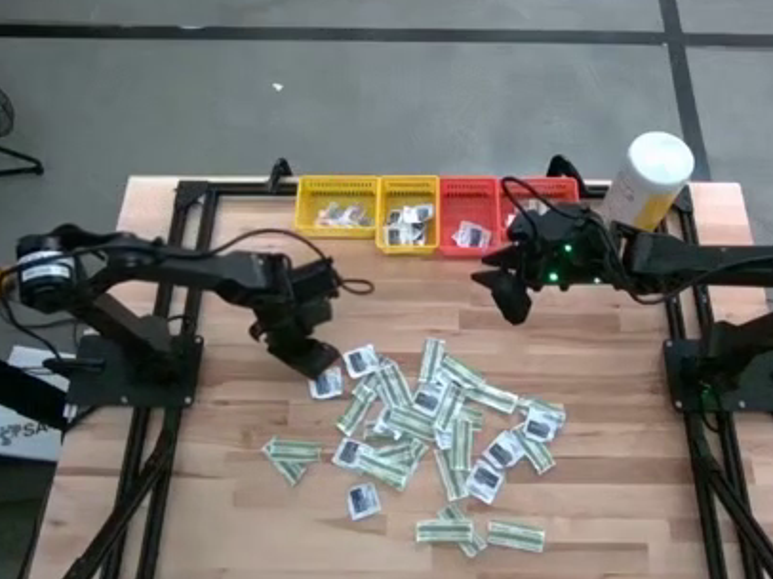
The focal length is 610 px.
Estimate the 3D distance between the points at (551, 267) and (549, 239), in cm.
4.2
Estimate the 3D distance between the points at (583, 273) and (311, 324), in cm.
43.0
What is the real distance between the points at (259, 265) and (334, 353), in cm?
18.1
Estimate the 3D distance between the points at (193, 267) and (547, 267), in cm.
46.6
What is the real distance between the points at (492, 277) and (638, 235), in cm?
20.8
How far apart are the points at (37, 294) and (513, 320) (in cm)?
57.6
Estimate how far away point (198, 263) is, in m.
0.78
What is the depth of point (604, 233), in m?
0.75
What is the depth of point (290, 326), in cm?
93.8
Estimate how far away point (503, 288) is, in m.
0.81
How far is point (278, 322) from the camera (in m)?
0.92
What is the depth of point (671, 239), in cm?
76.0
